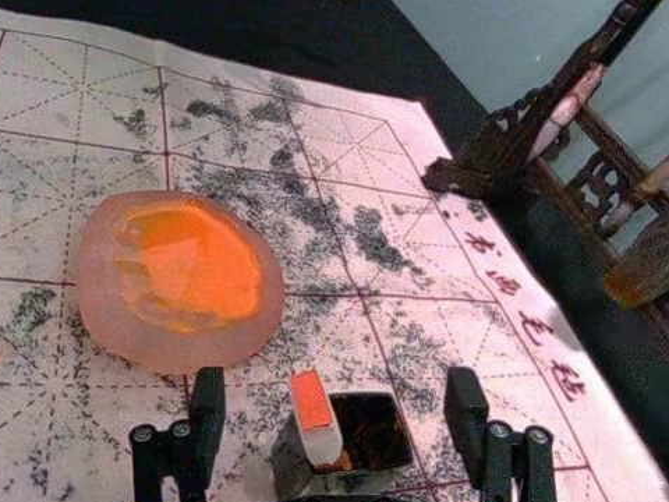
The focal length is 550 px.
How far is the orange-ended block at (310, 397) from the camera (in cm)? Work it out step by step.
Physical span ≈ 1.6 cm
Endpoints: (304, 372), (317, 427)
Span in pixels = √((317 - 304)² + (427 - 372)²) = 57 px
Depth = focal length × physical span / span in pixels = 550 × 1.6 / 57 = 15.4 cm
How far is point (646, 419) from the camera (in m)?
0.312
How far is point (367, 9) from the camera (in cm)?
69.9
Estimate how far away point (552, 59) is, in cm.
52.6
